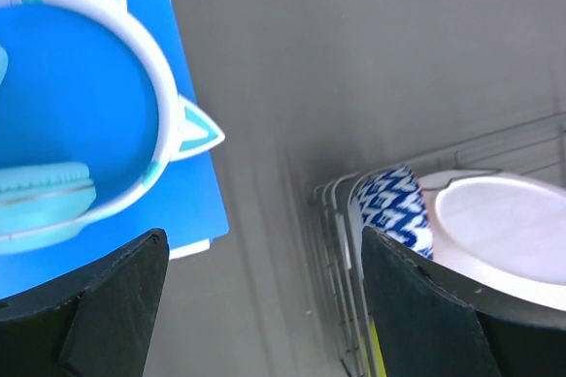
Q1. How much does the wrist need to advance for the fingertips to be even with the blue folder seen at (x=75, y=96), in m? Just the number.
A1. 0.167

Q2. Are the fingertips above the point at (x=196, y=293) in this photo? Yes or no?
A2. yes

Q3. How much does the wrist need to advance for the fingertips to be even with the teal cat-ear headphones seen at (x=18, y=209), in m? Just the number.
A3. 0.055

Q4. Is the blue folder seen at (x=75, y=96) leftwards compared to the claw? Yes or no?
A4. yes

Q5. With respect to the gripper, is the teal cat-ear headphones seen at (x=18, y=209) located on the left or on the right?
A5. left

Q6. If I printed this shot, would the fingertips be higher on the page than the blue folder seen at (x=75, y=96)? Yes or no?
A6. no

